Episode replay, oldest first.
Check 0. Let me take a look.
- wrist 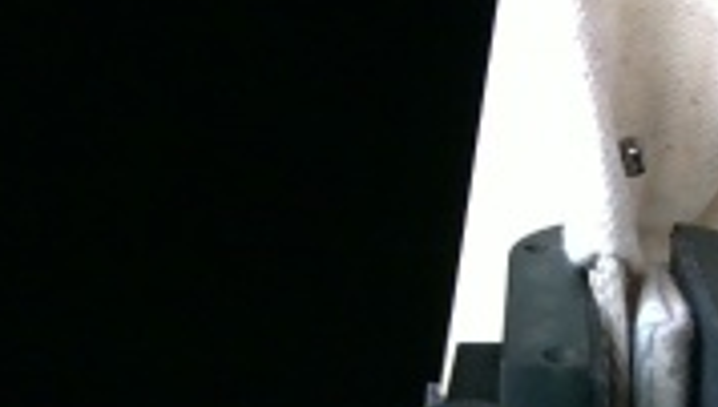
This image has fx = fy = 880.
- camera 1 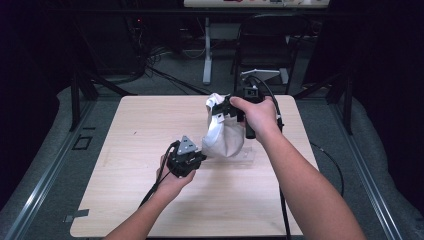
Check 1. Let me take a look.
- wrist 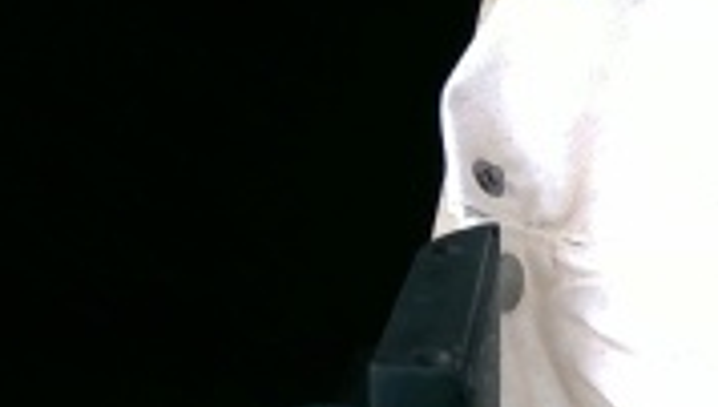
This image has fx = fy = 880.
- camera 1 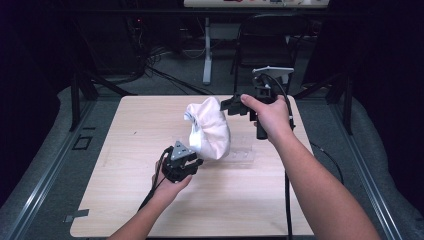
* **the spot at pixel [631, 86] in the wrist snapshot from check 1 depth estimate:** 6.7 inches
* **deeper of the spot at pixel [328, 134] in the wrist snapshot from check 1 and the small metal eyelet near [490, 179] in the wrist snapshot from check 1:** the spot at pixel [328, 134] in the wrist snapshot from check 1
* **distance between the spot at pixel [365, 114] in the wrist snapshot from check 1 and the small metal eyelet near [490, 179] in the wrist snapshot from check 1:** 39.6 inches
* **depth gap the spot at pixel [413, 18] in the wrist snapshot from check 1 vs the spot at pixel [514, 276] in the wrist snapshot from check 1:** 40.1 inches
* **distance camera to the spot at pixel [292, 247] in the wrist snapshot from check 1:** 46.7 inches
